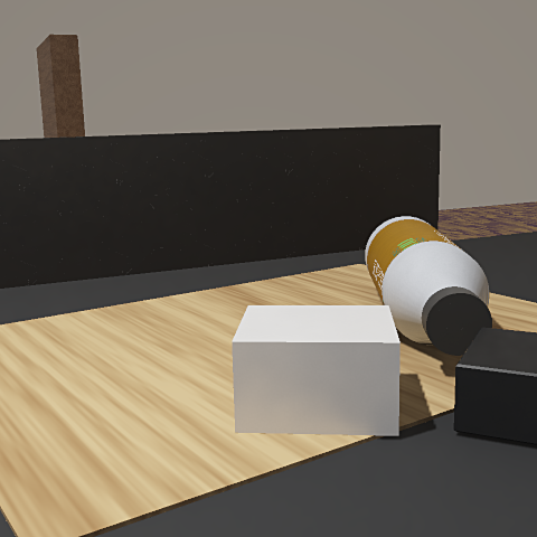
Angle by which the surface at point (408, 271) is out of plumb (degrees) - 40 degrees
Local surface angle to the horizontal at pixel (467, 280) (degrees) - 40 degrees
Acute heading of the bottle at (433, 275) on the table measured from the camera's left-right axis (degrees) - 88 degrees
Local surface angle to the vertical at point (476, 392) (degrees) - 0 degrees
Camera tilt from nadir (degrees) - 78 degrees
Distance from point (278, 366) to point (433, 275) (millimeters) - 116 millimetres
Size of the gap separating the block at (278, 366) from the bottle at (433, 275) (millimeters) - 18 millimetres
